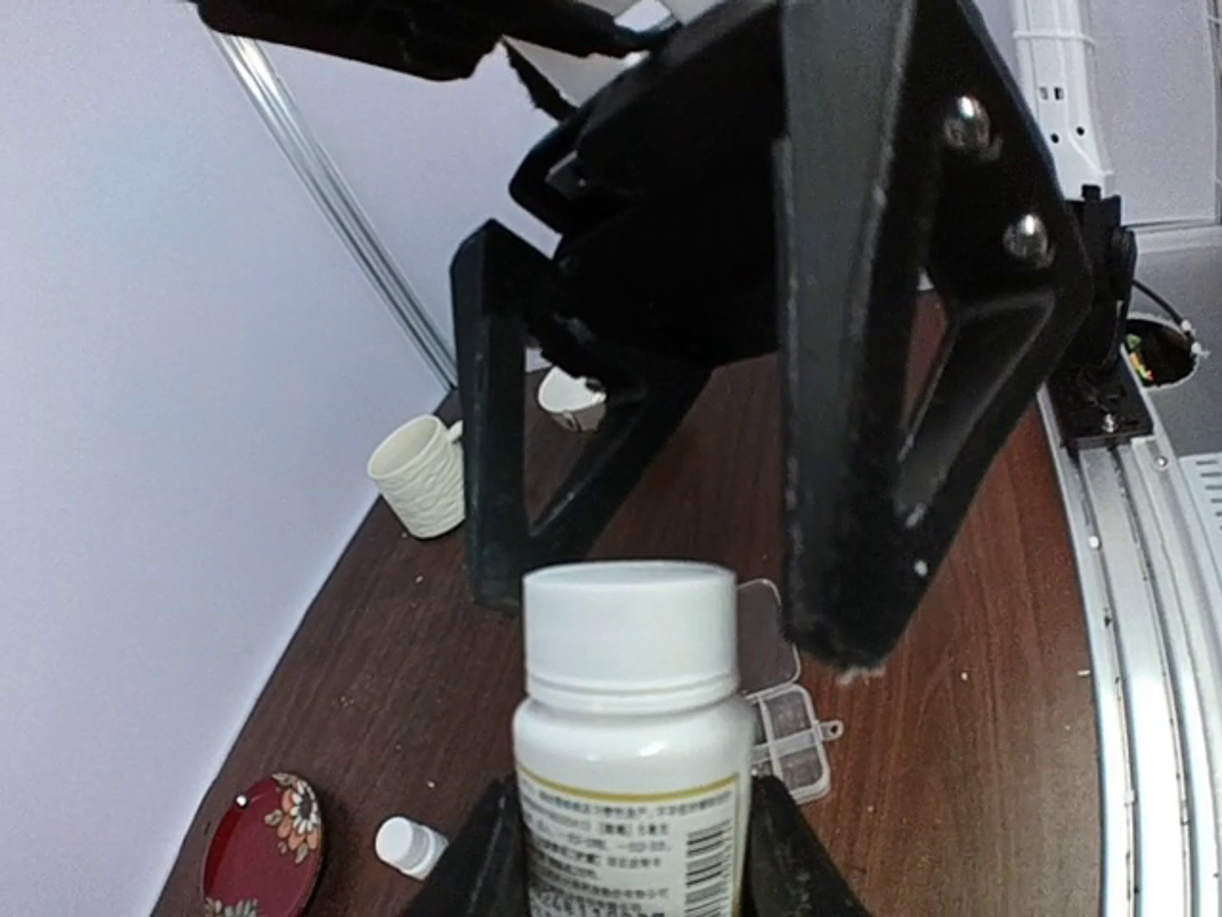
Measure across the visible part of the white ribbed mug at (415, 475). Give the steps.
Physical size ≈ 12.0 cm
Edges: (415, 419), (415, 535)
Size in the image = 535 − 419 = 116 px
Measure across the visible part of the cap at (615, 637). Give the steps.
Physical size ≈ 2.6 cm
Edges: (526, 637), (734, 637)
Size in the image = 734 − 526 = 208 px
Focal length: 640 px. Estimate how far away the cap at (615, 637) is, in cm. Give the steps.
Distance = focal length × physical size / size in the image = 640 × 2.6 / 208 = 8.0 cm
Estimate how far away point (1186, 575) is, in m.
0.27
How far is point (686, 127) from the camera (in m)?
0.09
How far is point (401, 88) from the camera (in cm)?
62.9
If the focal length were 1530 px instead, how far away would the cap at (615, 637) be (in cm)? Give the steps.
Distance = focal length × physical size / size in the image = 1530 × 2.6 / 208 = 19.1 cm
